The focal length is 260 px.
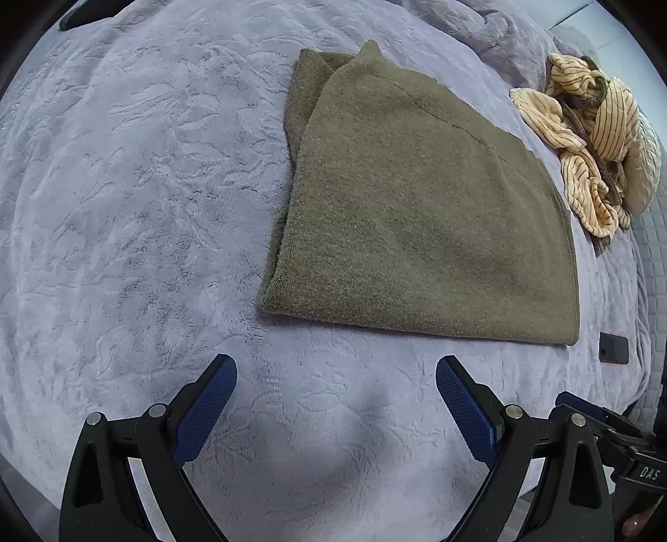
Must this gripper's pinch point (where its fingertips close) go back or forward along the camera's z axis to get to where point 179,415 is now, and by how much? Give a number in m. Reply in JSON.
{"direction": "back", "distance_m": 0.067}

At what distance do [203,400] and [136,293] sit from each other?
89mm

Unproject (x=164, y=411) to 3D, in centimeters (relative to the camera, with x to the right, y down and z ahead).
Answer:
(-5.6, 4.2, 6.3)

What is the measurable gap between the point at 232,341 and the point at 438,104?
0.282 meters

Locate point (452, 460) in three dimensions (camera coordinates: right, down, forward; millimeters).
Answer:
(106, 159, 174)

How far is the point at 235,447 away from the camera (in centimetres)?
12.8

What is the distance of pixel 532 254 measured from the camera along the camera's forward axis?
21.8 centimetres

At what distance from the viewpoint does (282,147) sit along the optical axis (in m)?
0.158

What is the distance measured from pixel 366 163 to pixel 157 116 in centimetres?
16.3

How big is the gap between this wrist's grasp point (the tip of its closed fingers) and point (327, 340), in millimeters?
26

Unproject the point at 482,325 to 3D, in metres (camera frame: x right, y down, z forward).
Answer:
(0.122, 0.034, 0.185)

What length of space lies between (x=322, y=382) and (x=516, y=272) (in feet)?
0.675

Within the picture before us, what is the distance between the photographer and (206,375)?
0.295 feet

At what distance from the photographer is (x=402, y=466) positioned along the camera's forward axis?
6.30 inches

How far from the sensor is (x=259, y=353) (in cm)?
14.2

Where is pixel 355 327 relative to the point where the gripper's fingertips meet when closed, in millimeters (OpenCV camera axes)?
(14, -7, 32)

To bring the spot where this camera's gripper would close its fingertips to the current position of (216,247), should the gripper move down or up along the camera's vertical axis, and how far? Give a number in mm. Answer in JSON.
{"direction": "up", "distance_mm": 57}

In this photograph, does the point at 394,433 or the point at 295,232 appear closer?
the point at 295,232

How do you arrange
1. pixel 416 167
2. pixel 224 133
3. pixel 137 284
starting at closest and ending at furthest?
pixel 137 284
pixel 224 133
pixel 416 167

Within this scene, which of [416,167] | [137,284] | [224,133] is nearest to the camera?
[137,284]

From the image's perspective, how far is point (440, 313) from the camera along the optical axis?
170 mm

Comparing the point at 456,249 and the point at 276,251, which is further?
the point at 456,249

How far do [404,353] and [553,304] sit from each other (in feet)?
0.761

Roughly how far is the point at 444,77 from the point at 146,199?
363mm

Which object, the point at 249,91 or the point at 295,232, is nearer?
the point at 295,232

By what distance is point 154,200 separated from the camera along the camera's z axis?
0.127 m

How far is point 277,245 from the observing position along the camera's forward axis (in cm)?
15.1
